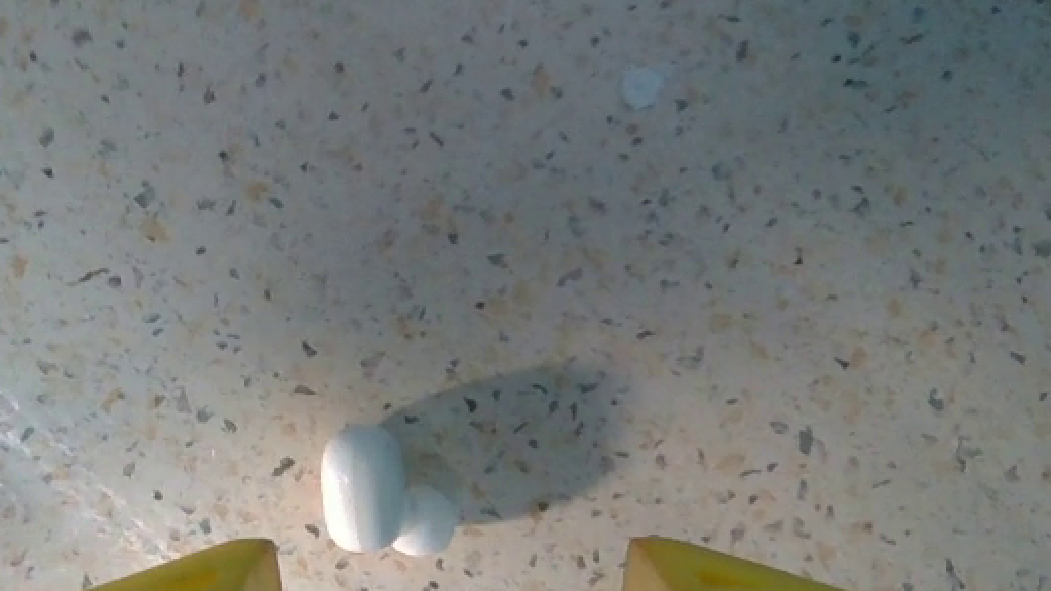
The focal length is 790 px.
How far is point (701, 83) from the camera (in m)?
0.143
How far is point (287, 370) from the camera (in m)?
0.142
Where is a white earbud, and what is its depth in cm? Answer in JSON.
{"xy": [372, 511], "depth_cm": 13.0}
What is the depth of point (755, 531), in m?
0.148
